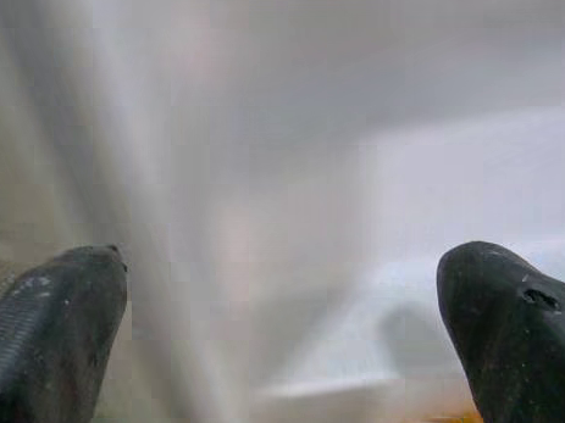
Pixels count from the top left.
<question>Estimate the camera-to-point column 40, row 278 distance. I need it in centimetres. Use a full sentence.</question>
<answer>Point column 40, row 278 appears at a camera distance of 7.4 centimetres.</answer>
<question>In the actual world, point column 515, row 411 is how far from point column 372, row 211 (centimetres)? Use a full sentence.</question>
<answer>Taking depth into account, point column 515, row 411 and point column 372, row 211 are 18.7 centimetres apart.</answer>
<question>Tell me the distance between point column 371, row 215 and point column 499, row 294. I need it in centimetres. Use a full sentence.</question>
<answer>The 3D distance between point column 371, row 215 and point column 499, row 294 comes to 18.2 centimetres.</answer>
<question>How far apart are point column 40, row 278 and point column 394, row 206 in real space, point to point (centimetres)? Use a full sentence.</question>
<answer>The straight-line distance between point column 40, row 278 and point column 394, row 206 is 21.0 centimetres.</answer>
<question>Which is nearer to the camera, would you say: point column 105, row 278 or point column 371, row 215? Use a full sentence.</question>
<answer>Comparing point column 105, row 278 and point column 371, row 215, the smaller distance from the camera belongs to point column 105, row 278.</answer>
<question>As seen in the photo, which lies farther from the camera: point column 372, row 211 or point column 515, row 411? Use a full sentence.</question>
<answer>Of point column 372, row 211 and point column 515, row 411, the more remote from the camera is point column 372, row 211.</answer>
